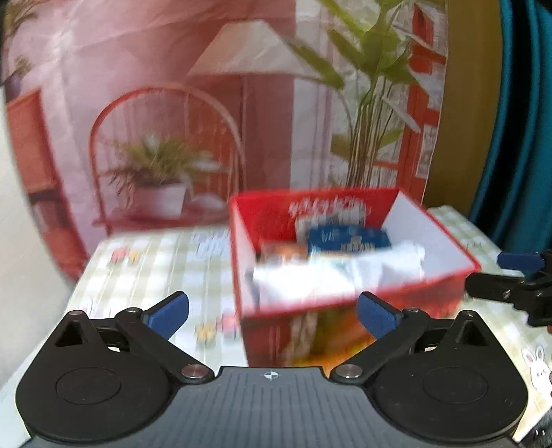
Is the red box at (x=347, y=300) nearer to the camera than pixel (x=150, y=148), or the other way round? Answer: The red box at (x=347, y=300).
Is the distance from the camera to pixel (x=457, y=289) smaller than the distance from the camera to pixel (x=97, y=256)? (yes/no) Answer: Yes.
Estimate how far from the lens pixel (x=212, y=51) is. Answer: 46.2 centimetres.
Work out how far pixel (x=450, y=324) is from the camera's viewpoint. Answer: 7.6 centimetres.
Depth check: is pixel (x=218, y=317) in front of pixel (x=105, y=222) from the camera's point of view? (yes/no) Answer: Yes.
